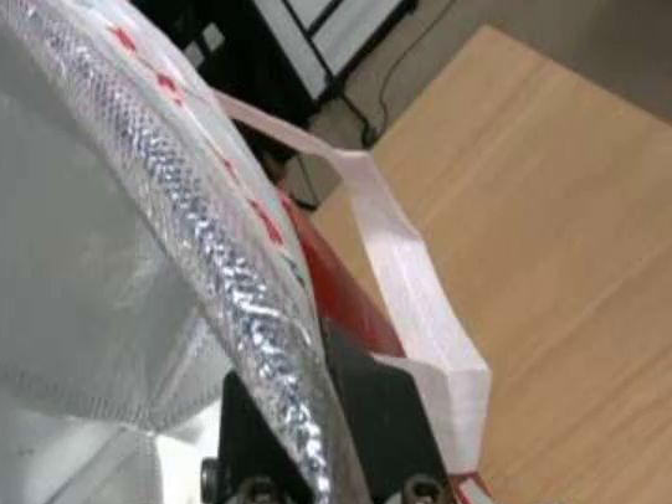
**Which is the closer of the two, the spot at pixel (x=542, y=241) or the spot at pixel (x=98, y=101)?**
the spot at pixel (x=98, y=101)

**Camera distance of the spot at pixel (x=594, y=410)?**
0.368 m

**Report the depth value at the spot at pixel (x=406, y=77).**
2.514 m

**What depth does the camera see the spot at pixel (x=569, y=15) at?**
2.025 m

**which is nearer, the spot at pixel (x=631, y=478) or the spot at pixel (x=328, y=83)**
the spot at pixel (x=631, y=478)

